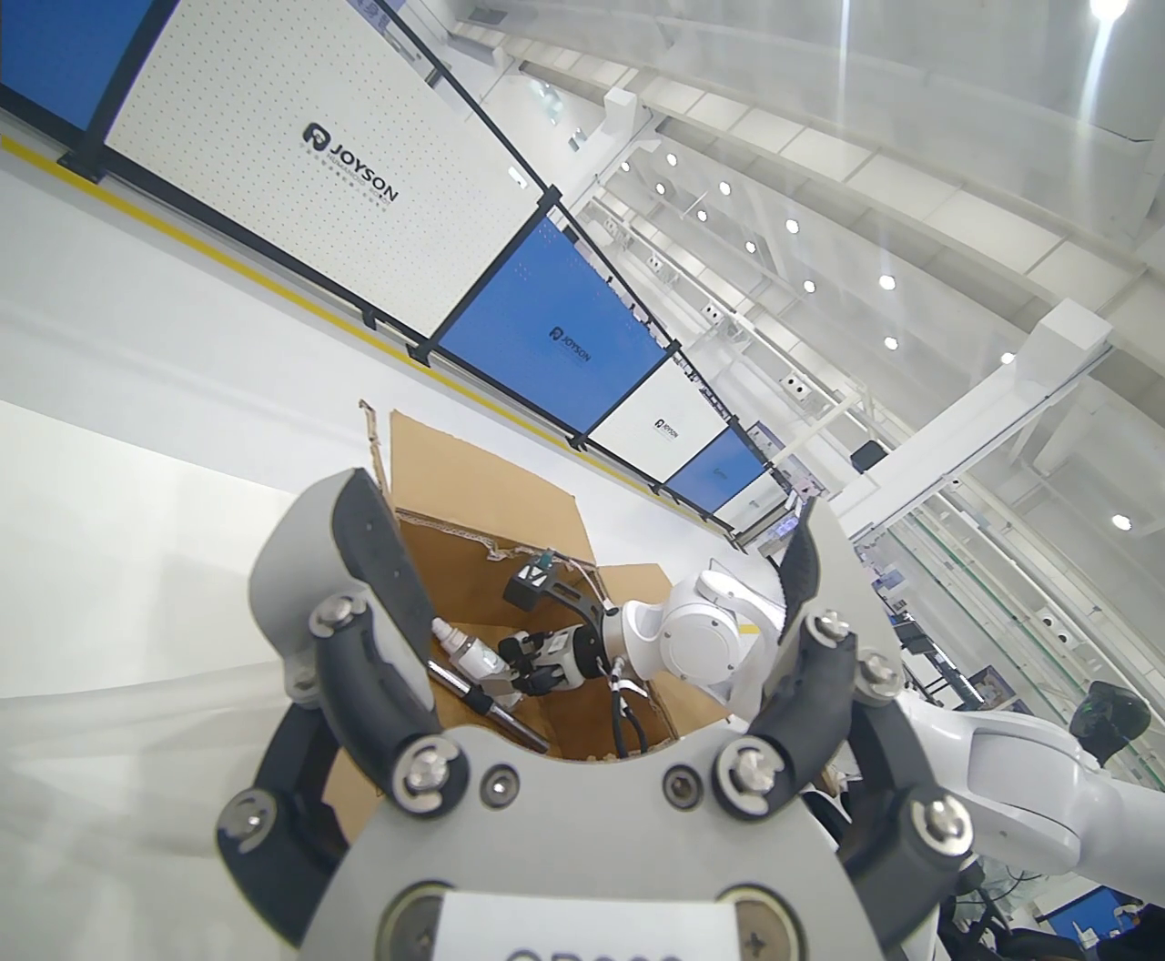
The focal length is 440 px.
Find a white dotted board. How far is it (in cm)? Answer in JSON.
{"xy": [390, 198], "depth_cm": 191.2}
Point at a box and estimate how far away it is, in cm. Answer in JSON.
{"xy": [475, 515], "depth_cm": 45.5}
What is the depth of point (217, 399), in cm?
129.7
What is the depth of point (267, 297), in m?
1.788
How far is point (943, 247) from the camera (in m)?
6.450
